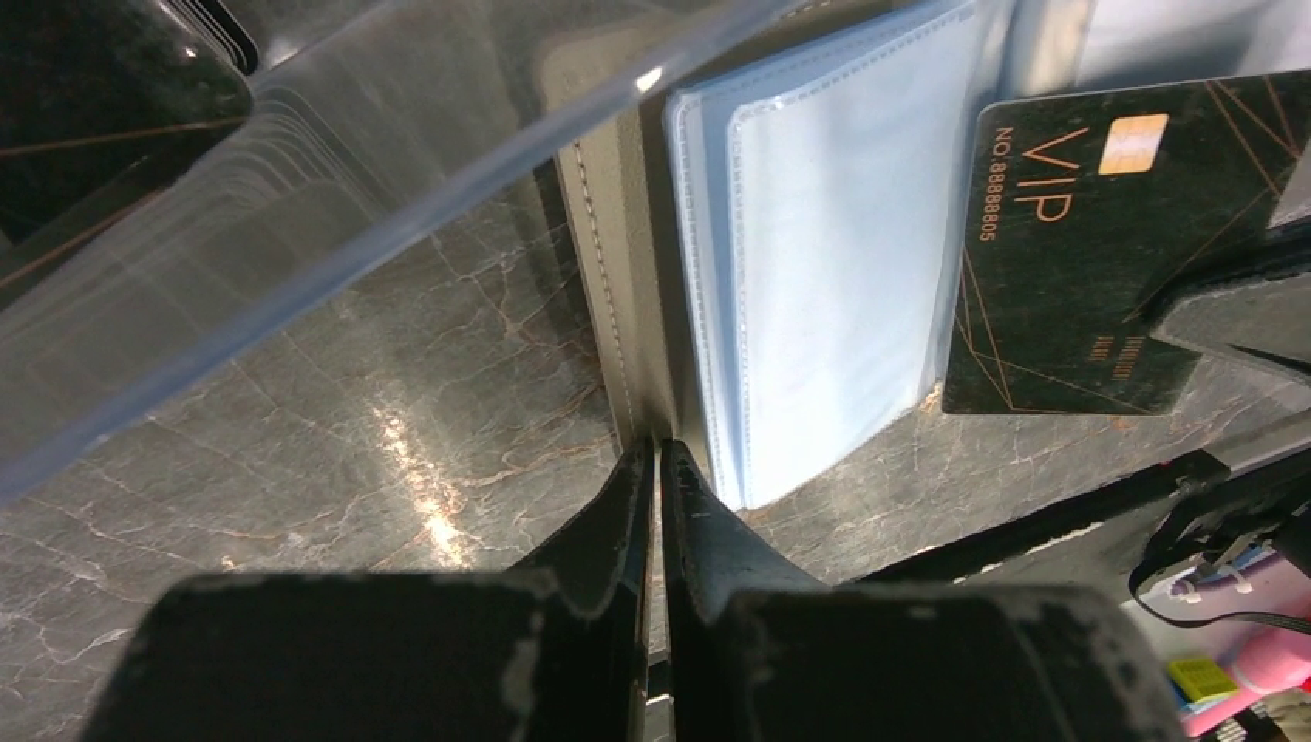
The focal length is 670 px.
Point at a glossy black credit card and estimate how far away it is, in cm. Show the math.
Position in the image: (1126, 178)
Edges: (963, 242), (1260, 242)
Size in the image = 1260 − 963 = 297 px
Actual size ≈ 5.6 cm
Depth = focal length × actual size ÷ size in the image = 670 × 5.6 ÷ 297 = 12.6 cm
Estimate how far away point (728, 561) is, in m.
0.08
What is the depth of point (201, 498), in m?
0.13
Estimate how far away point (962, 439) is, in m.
0.21
